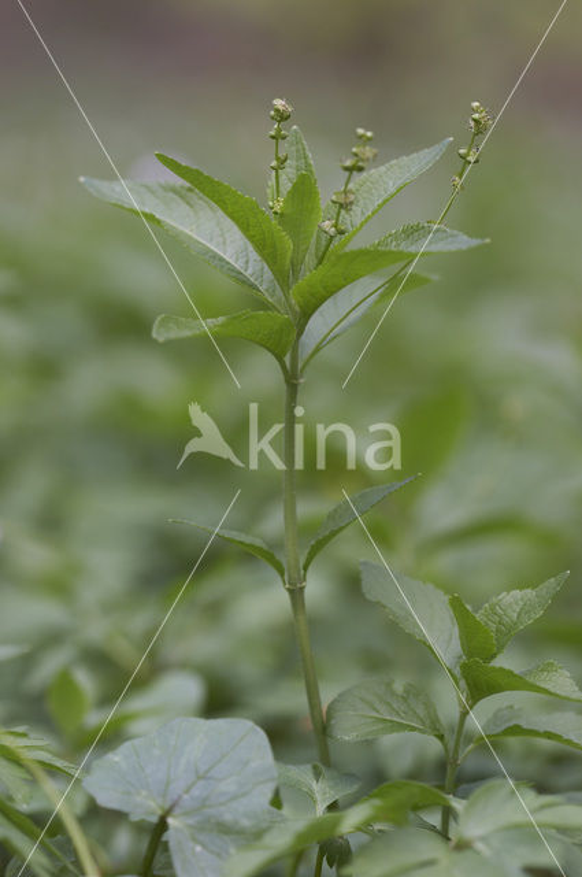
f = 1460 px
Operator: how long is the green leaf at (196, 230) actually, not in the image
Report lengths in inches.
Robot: 3.1 in.
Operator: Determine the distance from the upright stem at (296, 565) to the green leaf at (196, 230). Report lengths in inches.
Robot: 4.6 in.
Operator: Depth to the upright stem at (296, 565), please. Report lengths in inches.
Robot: 19.0 in.
